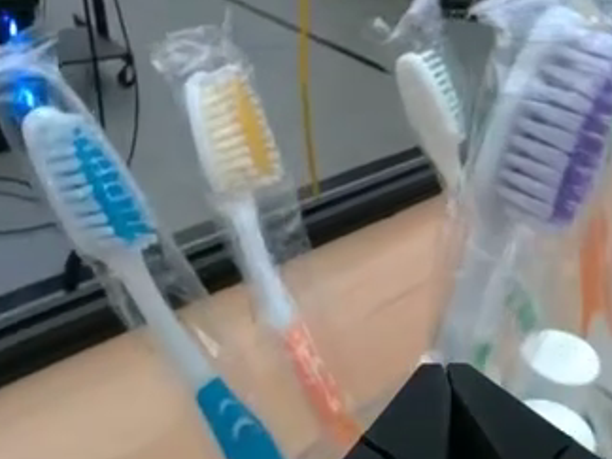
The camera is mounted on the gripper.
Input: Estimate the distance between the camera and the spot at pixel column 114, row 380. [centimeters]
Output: About 28.0 cm.
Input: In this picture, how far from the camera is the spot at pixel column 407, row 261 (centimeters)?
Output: About 36.2 cm.
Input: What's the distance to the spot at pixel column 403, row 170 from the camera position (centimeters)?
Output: About 41.8 cm.
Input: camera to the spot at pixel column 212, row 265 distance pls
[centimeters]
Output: About 32.8 cm.
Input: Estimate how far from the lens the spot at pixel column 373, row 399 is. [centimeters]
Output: About 27.1 cm.
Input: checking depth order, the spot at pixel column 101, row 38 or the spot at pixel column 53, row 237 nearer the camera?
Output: The spot at pixel column 53, row 237.
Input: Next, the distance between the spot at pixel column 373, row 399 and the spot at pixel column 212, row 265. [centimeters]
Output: About 11.3 cm.
